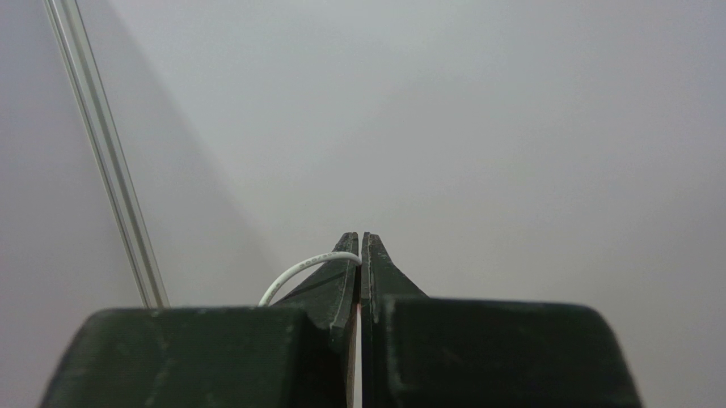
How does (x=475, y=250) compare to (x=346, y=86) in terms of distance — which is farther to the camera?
(x=346, y=86)

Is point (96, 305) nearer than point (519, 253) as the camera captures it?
No

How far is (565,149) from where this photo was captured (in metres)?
0.221

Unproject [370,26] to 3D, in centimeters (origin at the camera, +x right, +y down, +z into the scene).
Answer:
(0.9, -13.3, 27.4)

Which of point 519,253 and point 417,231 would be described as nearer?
point 519,253

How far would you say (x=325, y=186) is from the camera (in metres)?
0.345

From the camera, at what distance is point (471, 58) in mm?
238

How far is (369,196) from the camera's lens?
1.042 feet

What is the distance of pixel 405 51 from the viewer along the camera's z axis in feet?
0.864

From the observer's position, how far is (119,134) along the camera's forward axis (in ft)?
1.854

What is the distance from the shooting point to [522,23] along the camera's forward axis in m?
0.215

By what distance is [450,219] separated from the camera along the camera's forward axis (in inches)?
10.97

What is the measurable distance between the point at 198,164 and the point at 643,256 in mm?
452

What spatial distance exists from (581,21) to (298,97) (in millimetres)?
223

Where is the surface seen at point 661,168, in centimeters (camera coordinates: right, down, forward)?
(16.4, -1.9, 19.6)

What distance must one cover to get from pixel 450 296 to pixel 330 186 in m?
0.143

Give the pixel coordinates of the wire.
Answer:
(298, 270)

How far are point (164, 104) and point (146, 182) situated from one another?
0.504ft
